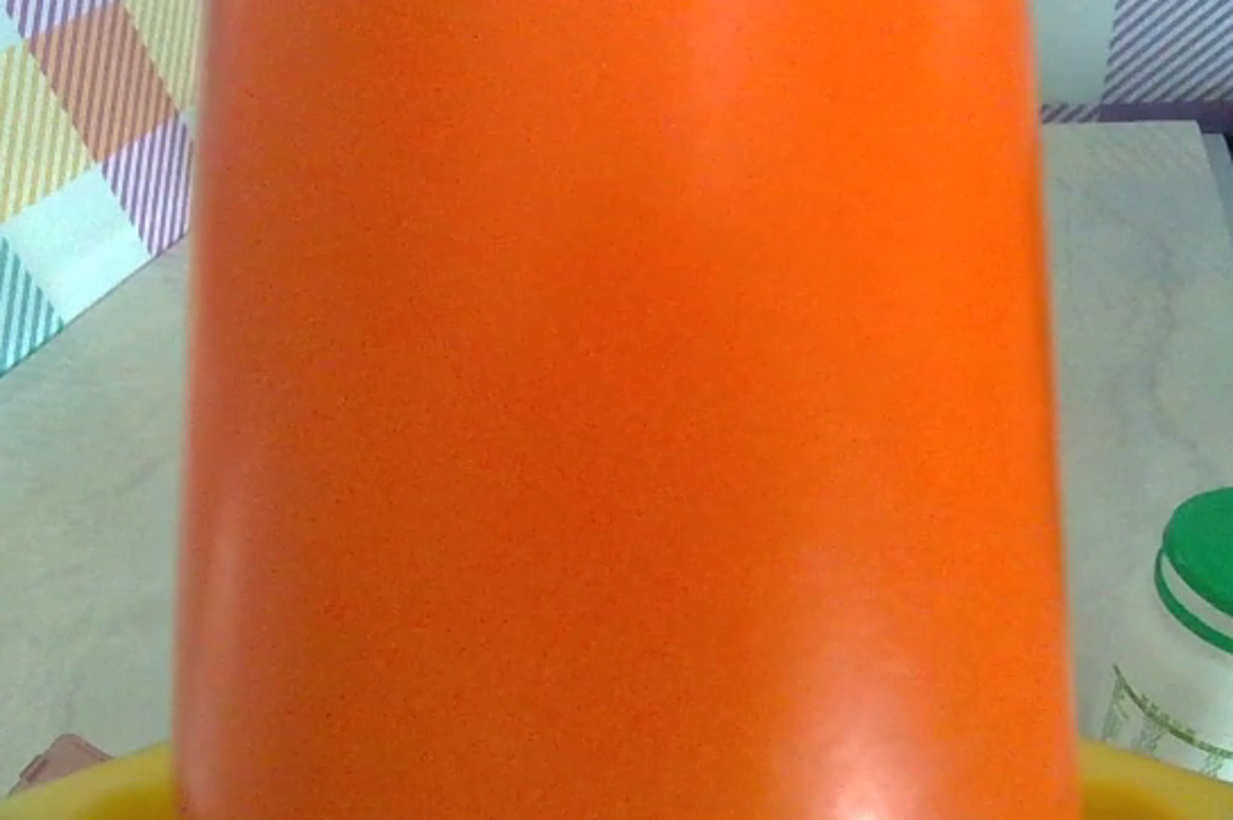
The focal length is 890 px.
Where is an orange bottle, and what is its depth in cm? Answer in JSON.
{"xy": [622, 605], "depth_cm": 4.7}
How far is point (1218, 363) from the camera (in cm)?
39.0
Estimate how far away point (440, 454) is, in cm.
4.8
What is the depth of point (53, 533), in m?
0.441
